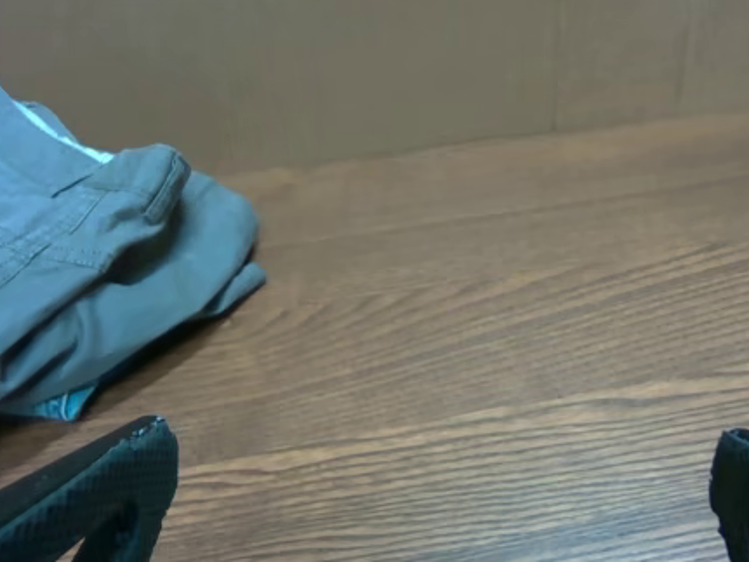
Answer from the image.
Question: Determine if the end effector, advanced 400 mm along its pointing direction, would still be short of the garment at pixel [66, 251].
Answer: no

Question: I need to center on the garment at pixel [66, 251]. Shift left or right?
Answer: left

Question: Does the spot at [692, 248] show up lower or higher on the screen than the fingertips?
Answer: higher

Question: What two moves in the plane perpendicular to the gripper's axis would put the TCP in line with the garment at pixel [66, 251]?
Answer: 212 mm left, 65 mm down

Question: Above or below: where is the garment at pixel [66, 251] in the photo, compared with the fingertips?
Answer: above

